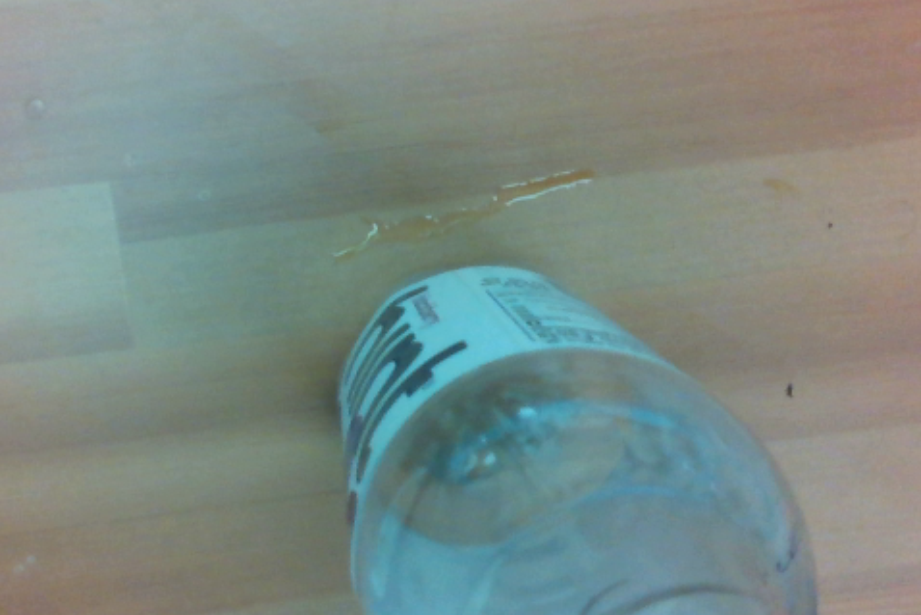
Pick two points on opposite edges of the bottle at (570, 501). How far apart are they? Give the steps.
Actual span ≈ 6.6 cm
Opposite edges: (349, 501), (794, 501)
Span in the image = 794 - 349 = 445 px
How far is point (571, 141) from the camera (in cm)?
28.9
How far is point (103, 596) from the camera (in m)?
0.30
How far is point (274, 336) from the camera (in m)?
0.29
